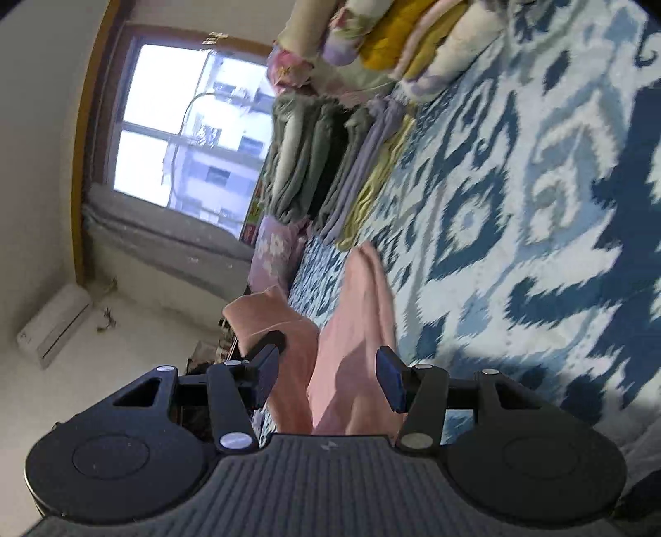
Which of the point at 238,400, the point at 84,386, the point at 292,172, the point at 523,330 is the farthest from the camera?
the point at 84,386

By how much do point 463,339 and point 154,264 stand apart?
2.409 meters

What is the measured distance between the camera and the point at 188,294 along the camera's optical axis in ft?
7.653

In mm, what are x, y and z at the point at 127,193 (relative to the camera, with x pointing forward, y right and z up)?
(1938, -1528, 660)

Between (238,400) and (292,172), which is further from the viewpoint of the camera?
(292,172)

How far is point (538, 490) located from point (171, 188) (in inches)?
91.74

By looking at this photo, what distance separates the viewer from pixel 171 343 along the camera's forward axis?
2.297m

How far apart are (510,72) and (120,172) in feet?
8.344

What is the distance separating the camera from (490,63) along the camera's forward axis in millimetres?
216

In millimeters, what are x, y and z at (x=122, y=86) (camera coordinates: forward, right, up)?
(1533, -1494, 1409)

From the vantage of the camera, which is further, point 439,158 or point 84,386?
point 84,386

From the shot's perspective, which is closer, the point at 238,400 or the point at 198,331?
the point at 238,400

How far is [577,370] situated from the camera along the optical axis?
84 millimetres

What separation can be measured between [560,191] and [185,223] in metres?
2.208

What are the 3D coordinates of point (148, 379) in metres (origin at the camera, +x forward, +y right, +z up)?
(0.076, -0.052, -0.029)

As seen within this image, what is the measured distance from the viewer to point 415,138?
39.4cm

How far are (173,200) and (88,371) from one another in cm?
146.0

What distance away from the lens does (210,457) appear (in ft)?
0.164

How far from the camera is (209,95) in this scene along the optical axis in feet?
5.344

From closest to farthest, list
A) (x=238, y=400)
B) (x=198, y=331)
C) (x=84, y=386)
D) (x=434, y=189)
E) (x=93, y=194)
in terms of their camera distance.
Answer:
1. (x=238, y=400)
2. (x=434, y=189)
3. (x=84, y=386)
4. (x=93, y=194)
5. (x=198, y=331)

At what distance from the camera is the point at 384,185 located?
484 millimetres

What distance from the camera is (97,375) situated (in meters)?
1.749

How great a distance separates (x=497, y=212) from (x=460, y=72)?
0.828 ft
